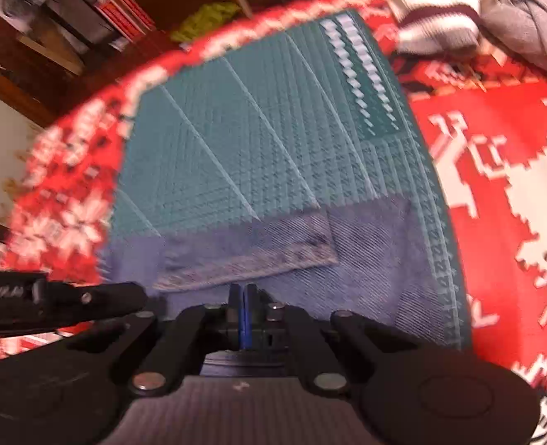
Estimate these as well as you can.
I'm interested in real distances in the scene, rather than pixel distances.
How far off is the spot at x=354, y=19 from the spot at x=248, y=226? About 253 millimeters.
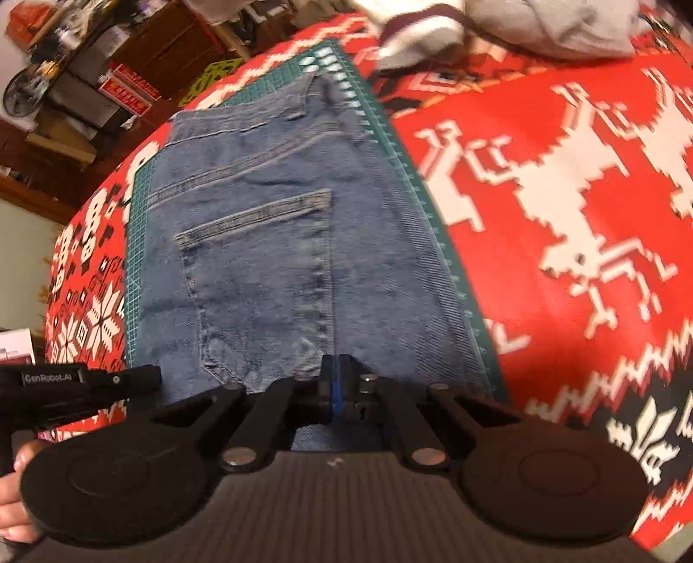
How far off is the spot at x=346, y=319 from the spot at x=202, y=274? About 109 millimeters.
